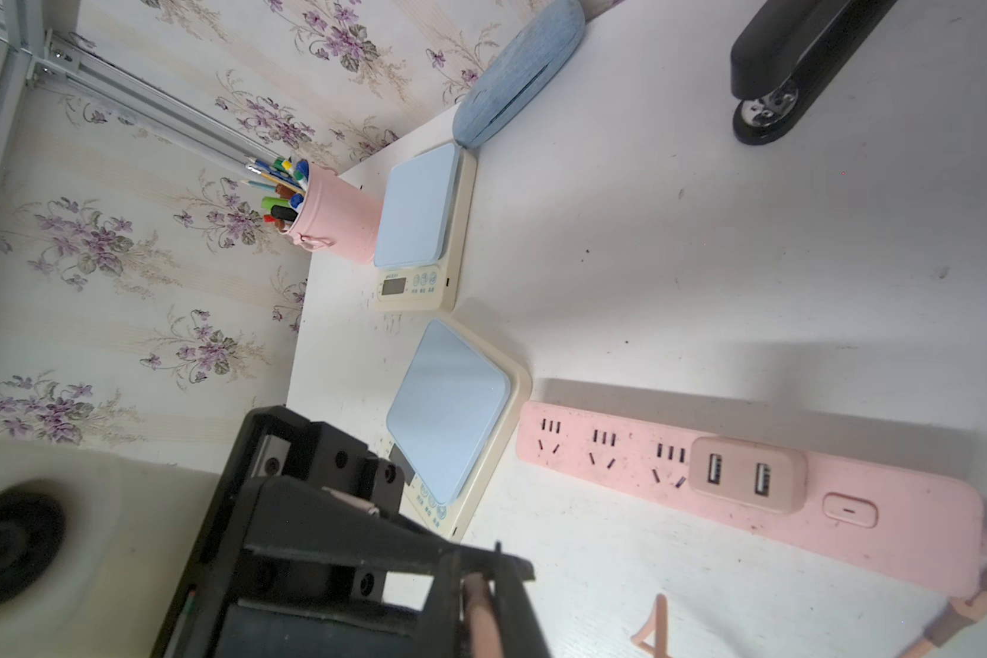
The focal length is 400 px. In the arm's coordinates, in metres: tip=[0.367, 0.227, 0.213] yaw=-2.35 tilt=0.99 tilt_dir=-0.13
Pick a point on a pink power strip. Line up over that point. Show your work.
Pink power strip: pixel (921, 543)
Spot straight below the gripper: (693, 519)
Offset right in the image ≈ 0.086 m
Offset up in the image ≈ -0.002 m
Image right, in the arm's axes = (cos(yaw), sin(yaw)) = (cos(-2.35), sin(-2.35)) = (-0.703, -0.711)
Image up, in the arm's axes = (-sin(yaw), cos(yaw)) = (0.711, -0.703)
Move = offset right × image right + offset up × image up = 0.086 × (-0.703, -0.711) + (-0.002) × (0.711, -0.703) = (-0.062, -0.060) m
Target = tip + move = (0.367, 0.227) + (-0.062, -0.060) = (0.305, 0.167) m
Distance to move = √((-0.062)² + (-0.060)²) = 0.086 m
Lined up before moving (within 0.02 m)? 0.086 ≥ 0.02, so no
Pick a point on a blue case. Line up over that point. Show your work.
Blue case: pixel (546, 42)
Spot straight below the gripper: (693, 519)
Offset right in the image ≈ -0.074 m
Offset up in the image ≈ 0.375 m
Image right, in the arm's axes = (cos(yaw), sin(yaw)) = (cos(-2.35), sin(-2.35)) = (-0.703, -0.711)
Image up, in the arm's axes = (-sin(yaw), cos(yaw)) = (0.711, -0.703)
Move = offset right × image right + offset up × image up = -0.074 × (-0.703, -0.711) + 0.375 × (0.711, -0.703) = (0.319, -0.211) m
Target = tip + move = (0.367, 0.227) + (0.319, -0.211) = (0.686, 0.016) m
Distance to move = √(0.319² + (-0.211)²) = 0.382 m
Lined up before moving (within 0.02 m)? 0.382 ≥ 0.02, so no
